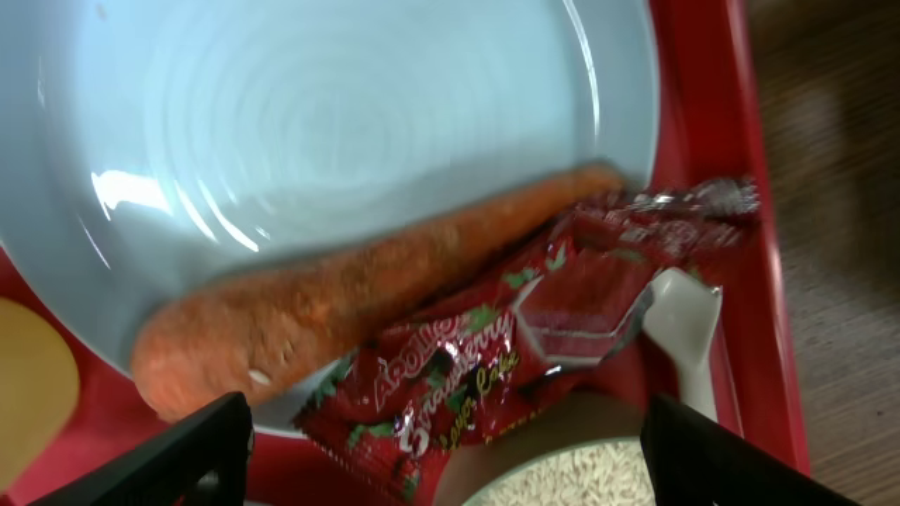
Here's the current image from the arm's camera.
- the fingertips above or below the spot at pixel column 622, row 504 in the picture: Above.
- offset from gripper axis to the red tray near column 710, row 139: Right: 3.3 inches, up: 1.6 inches.
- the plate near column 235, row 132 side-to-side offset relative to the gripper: Left: 2.5 inches.
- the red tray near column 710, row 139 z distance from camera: 5.8 inches.
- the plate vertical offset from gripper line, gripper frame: Up: 1.8 inches.
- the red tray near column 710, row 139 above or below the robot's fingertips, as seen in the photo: Above.
